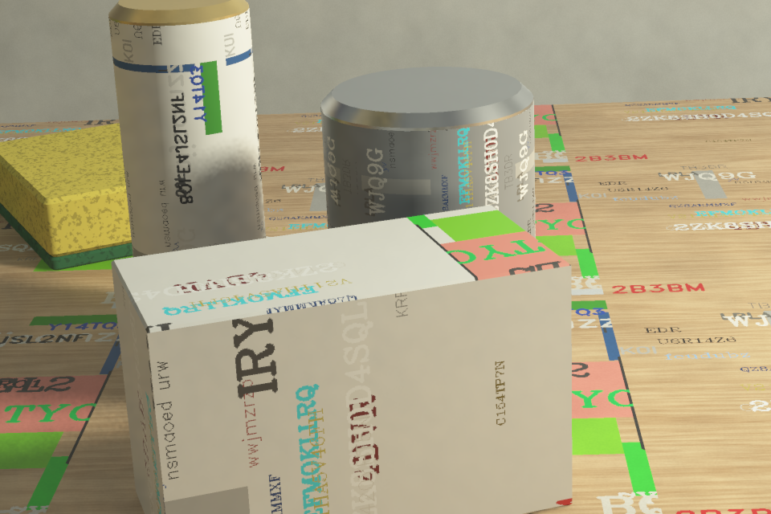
Need depth of the can @ (187, 123) from the camera. [inches]
Answer:
23.4 inches
What is the depth value of the sponge @ (67, 195)? [inches]
Answer:
28.2 inches
Work out whether point (707, 468) or point (692, 59) is the more distant one.
Answer:
point (692, 59)
